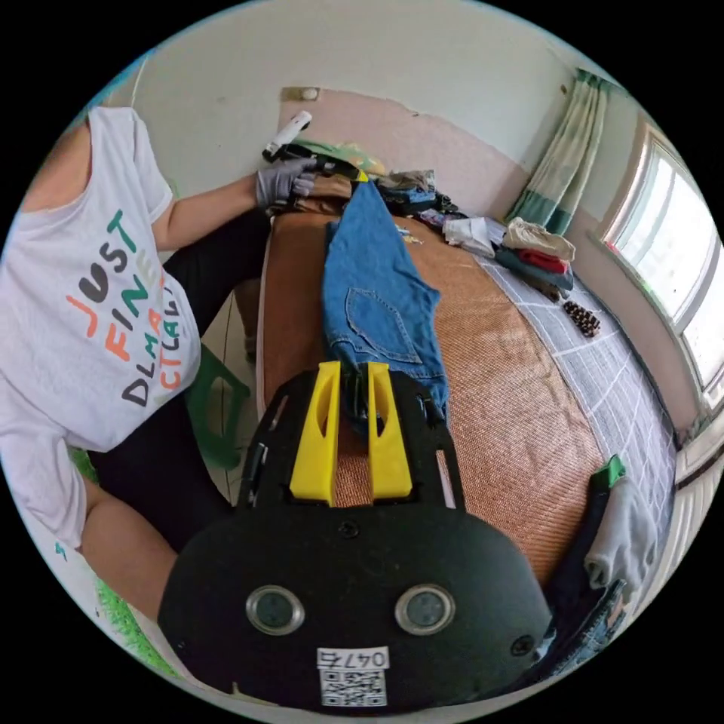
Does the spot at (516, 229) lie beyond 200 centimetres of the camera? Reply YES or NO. NO.
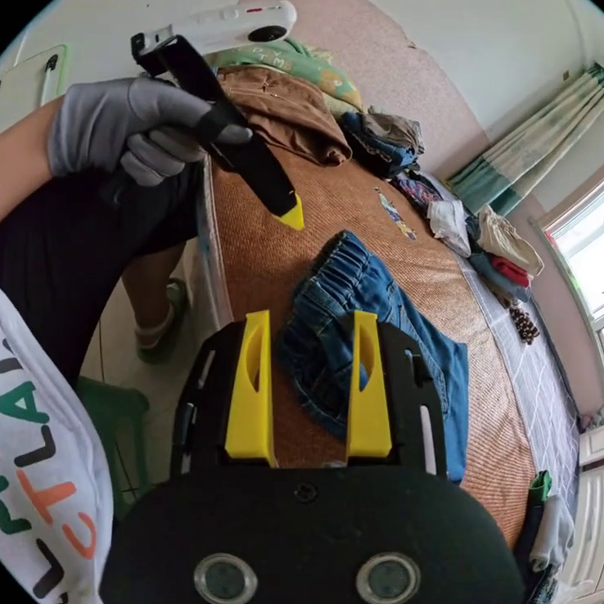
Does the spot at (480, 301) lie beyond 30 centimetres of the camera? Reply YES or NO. YES.
